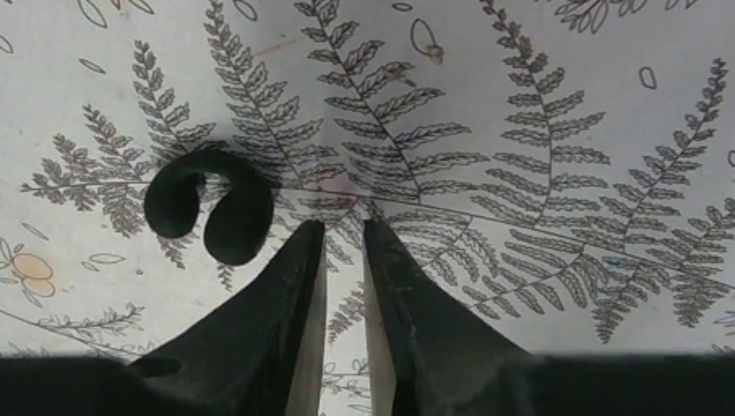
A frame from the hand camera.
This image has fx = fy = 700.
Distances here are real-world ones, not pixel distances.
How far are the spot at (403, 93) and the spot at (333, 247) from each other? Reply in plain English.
The Euclidean distance from the spot at (403, 93) to the spot at (333, 247) measures 0.045 m.
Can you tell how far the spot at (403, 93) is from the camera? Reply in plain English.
The camera sees the spot at (403, 93) at a depth of 0.130 m.
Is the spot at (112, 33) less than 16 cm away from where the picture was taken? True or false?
True
